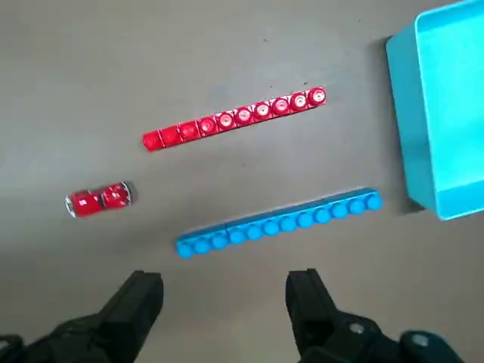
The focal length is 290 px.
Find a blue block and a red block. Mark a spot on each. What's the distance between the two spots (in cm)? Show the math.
Blue block: pixel (303, 215), depth: about 51.6 cm
Red block: pixel (170, 134), depth: about 48.3 cm
Offset in the image plane: about 26.5 cm
Depth offset = 51.6 - 48.3 = 3.3 cm
Total distance = sqrt(offset in the image plane^2 + depth offset^2) = sqrt(26.5^2 + 3.3^2) = 26.7 cm
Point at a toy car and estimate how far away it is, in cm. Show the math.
Location: (83, 203)
Edges: (66, 207), (130, 192)
Size in pixels = sqrt((130 - 66)^2 + (207 - 192)^2) = 66 px
Actual size: about 12.3 cm
Depth = focal length * actual size / size in pixels = 290 * 12.3 / 66 = 54.0 cm
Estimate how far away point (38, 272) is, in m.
0.57
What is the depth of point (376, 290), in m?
0.61
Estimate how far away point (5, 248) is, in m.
0.56
